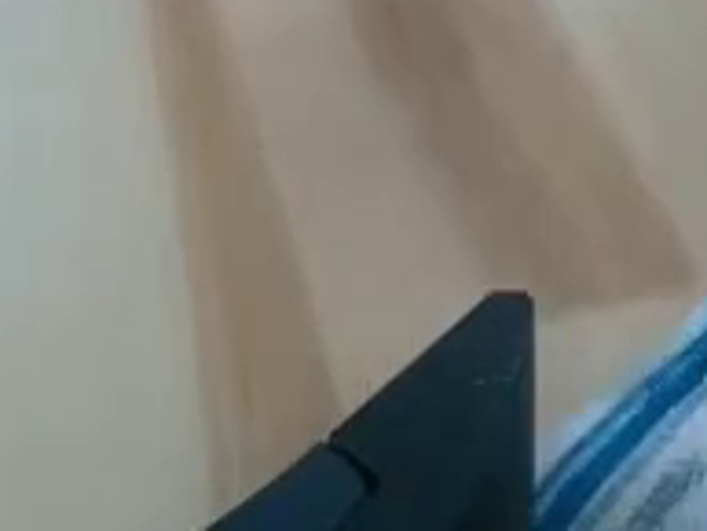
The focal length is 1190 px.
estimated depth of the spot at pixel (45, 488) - 12.2 cm
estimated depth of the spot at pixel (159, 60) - 16.1 cm
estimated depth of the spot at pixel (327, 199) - 14.6 cm
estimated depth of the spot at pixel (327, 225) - 14.3 cm
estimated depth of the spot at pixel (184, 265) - 14.0 cm
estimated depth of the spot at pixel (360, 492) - 7.0 cm
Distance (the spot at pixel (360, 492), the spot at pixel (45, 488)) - 6.1 cm
